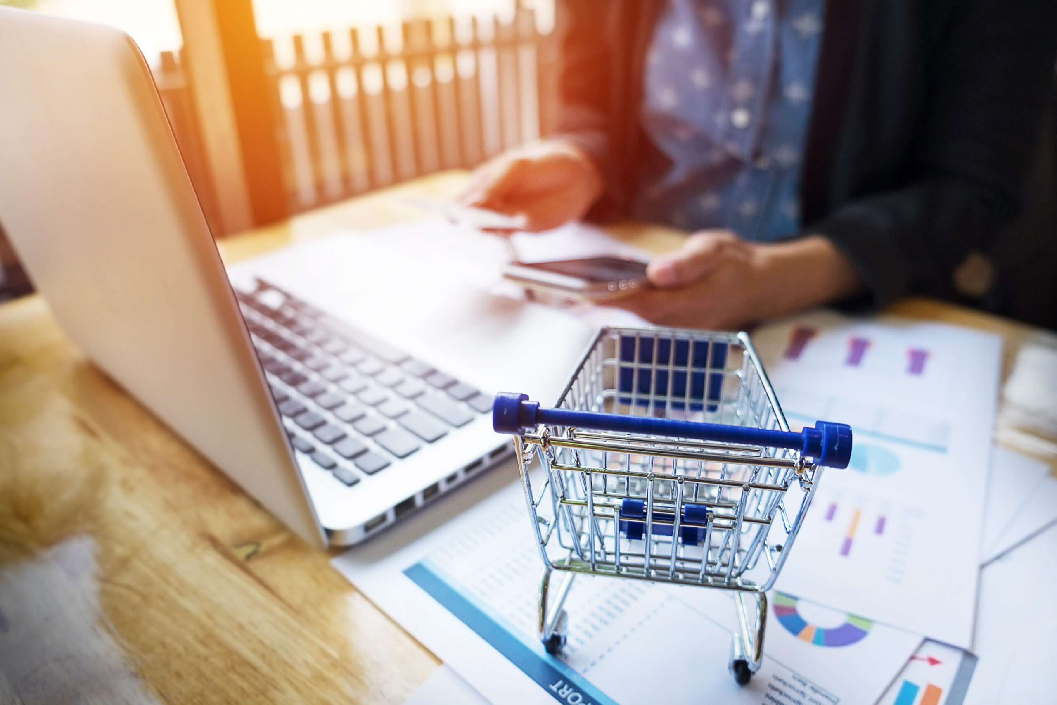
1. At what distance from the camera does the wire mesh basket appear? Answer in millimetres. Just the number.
289
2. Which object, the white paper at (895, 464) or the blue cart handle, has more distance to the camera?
white paper
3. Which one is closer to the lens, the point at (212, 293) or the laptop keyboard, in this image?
point at (212, 293)
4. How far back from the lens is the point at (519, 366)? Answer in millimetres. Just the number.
395
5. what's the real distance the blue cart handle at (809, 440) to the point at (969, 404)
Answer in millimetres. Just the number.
204
